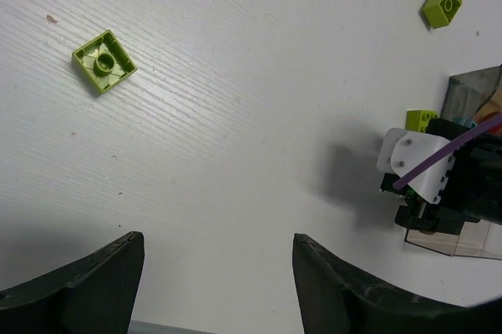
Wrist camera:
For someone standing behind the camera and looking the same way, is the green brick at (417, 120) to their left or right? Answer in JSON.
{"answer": "right"}

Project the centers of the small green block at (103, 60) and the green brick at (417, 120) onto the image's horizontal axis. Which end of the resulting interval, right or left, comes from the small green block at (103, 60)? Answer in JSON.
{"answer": "left"}

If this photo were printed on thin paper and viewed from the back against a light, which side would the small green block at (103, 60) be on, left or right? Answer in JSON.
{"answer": "right"}

